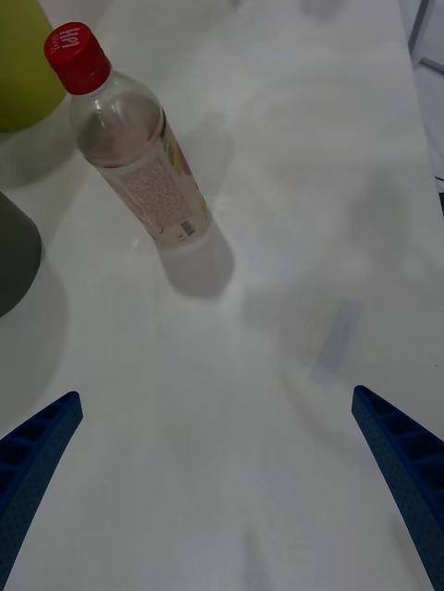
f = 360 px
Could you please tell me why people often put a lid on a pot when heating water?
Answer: A lid keeps heat in, so the water boils sooner.
which is deeper the plastic bottle near 135,151 or the spot near 23,65
Answer: the spot near 23,65
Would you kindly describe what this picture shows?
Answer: A clear plastic bottle with a red cap stands on a white surface, with parts of a yellow-green object and a dark grey object at the left and two blue gripper fingers at the bottom.
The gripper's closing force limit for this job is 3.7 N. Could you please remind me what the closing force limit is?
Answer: 3.7 N
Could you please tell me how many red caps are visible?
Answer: Just one
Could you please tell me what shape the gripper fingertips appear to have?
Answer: They look like pointed wedges.
Verify: the spot at pixel 104,115 has smaller depth from the camera than the spot at pixel 203,346. (Y/N)
Answer: Y
